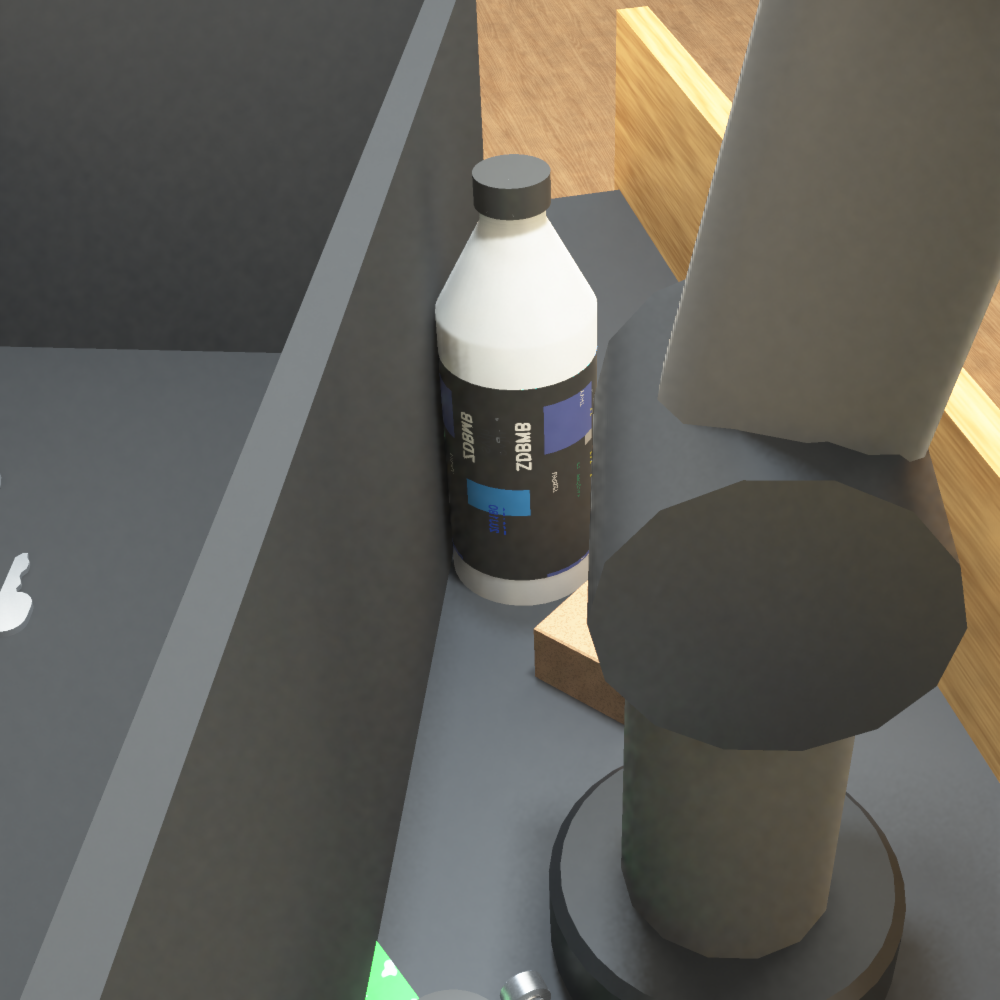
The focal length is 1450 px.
Query: Depth of the bottle seen at (517, 393) from the viewer?
Result: 57.5 centimeters
Query: If I drew a straight line from the bottle seen at (517, 393) to the spot at pixel (674, 818), how long would it be?
Result: 20.5 centimeters
Query: What's the straight distance from the spot at pixel (240, 518) over to the spot at pixel (803, 458)?
Result: 13.4 centimeters
Query: Depth of the spot at pixel (674, 818) from the viewer?
Result: 42.9 centimeters
